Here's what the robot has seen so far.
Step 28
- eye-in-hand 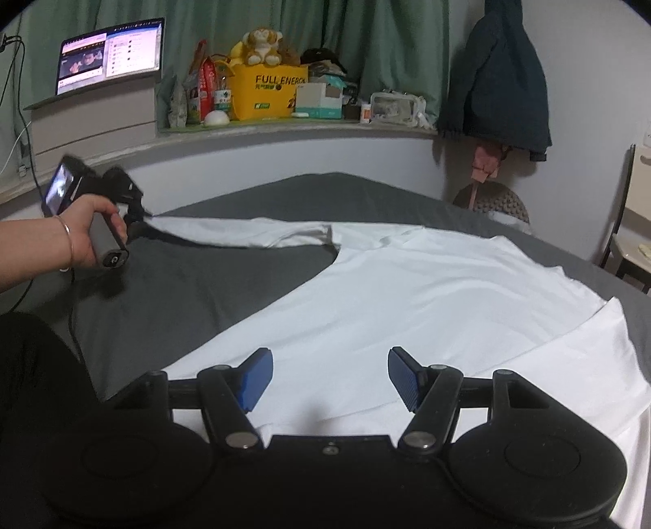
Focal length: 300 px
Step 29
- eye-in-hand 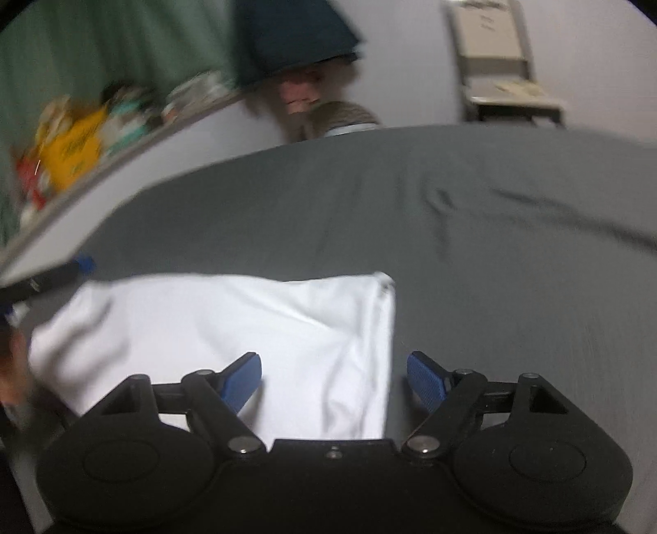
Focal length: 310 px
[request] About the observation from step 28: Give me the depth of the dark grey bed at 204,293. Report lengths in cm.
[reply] ~33.6 cm.
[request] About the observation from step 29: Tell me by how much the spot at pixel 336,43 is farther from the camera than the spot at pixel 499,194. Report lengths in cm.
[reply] ~81.6 cm.
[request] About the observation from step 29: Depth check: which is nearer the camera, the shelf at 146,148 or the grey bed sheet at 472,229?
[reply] The grey bed sheet.
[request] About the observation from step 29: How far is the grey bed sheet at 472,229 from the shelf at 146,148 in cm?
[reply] ~104.4 cm.
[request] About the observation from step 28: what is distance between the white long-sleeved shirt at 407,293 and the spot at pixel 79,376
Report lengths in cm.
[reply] ~36.8 cm.
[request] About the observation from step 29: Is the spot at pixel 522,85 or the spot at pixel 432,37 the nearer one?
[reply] The spot at pixel 522,85.
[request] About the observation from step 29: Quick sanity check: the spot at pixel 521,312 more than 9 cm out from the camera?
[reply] Yep.
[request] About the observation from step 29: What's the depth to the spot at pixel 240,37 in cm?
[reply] ~97.3 cm.
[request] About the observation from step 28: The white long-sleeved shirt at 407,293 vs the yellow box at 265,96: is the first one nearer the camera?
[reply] Yep.
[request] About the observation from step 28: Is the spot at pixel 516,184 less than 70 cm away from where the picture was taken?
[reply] Nope.
